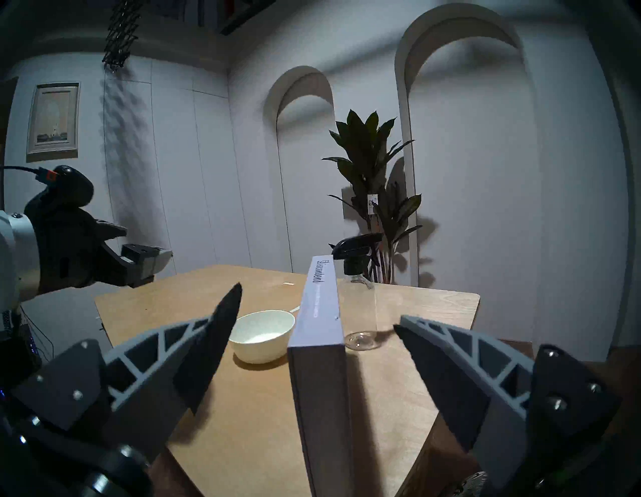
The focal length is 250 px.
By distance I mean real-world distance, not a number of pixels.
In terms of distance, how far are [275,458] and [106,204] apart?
2.104 metres

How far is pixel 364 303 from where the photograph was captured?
1.247ft

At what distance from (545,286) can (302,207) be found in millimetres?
1942

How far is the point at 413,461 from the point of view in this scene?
19.1 cm

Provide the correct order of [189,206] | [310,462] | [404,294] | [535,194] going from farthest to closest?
[189,206], [535,194], [404,294], [310,462]

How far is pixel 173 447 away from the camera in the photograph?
0.728ft

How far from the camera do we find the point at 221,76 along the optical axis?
2.284 metres

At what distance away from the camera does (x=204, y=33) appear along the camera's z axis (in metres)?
2.065

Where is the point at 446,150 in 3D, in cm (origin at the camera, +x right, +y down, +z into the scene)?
(86.1, -65.7, 152.9)

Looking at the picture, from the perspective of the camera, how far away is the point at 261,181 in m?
2.373

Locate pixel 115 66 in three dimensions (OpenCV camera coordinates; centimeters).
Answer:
(-114.5, -103.9, 105.9)

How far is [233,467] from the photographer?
7.93 inches

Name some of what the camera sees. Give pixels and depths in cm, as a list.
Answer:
- box (321, 346): 12.3 cm

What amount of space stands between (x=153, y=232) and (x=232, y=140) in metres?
1.229

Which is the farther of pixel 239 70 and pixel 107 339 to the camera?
pixel 239 70

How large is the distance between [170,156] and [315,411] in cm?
238.2

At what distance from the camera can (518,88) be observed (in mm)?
1171

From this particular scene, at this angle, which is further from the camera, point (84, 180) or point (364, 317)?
point (364, 317)
